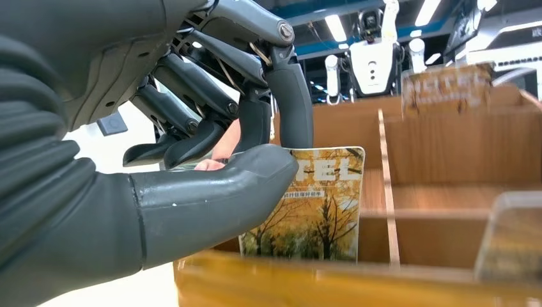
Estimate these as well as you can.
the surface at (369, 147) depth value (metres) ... 0.257
